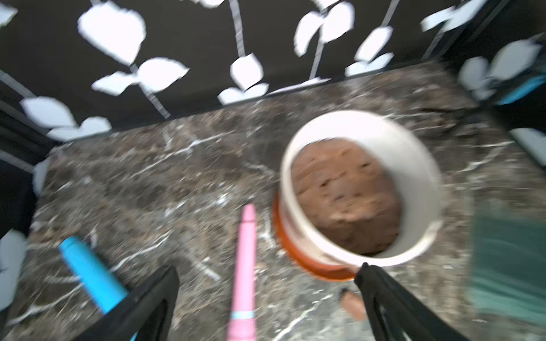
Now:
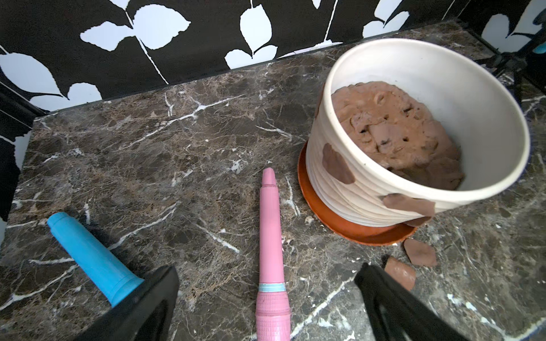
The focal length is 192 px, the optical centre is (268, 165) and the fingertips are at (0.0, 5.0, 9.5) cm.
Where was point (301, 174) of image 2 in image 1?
[276, 212]
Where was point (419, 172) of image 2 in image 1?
[365, 225]
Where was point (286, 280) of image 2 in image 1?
[256, 307]
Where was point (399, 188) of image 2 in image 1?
[329, 252]
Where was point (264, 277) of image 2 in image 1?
[236, 305]
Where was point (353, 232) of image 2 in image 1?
[316, 268]
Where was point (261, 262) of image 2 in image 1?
[234, 292]
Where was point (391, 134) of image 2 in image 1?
[346, 189]
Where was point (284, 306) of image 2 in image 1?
[250, 331]
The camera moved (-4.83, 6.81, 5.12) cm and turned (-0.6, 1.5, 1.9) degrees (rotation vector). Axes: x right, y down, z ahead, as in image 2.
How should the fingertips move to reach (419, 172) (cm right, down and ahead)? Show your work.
Match in image 1: (365, 225)
Lens distortion: small
Corrected for the turn = (365, 225) rotated by (0.6, -1.5, -1.9) degrees = (360, 219)
Parallax in x = 360 - 419 = -59 px
Pixels from centre = 360 - 268 = 92 px
Depth = (focal length * move right - pixels from centre * move ahead) / parallax = (192 * (-4.83) - 92 * 5.12) / (-59) = (-927.36 - 471.04) / (-59) = -1398.4 / (-59) = 23.7 cm
Right of the camera = (x - centre x) * depth / focal length = (419 - 268) * 23.7 / 192 = 18.6 cm
Down from the camera = (y - centre y) * depth / focal length = (172 - 165) * 23.7 / 192 = 0.9 cm
From the fingertips = (right, down, depth) - fingertips = (18.6, 0.9, 23.7) - (0.0, 5.0, 9.5) = (18.6, -4.1, 14.2) cm
Between the fingers? no
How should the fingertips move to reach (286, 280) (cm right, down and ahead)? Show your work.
Match in image 1: (256, 307)
Lens distortion: small
Corrected for the turn = (256, 307) rotated by (0.6, -1.5, -1.9) degrees = (256, 305)
Parallax in x = 256 - 286 = -30 px
Pixels from centre = 256 - 268 = -12 px
Depth = (focal length * move right - pixels from centre * move ahead) / parallax = (192 * (-4.83) - (-12) * 5.12) / (-30) = (-927.36 - (-61.44)) / (-30) = -865.92 / (-30) = 28.9 cm
Right of the camera: about 2.8 cm
Down from the camera: about 16.3 cm
From the fingertips = (right, down, depth) - fingertips = (2.8, 16.3, 28.9) - (0.0, 5.0, 9.5) = (2.8, 11.3, 19.4) cm
Between the fingers? no
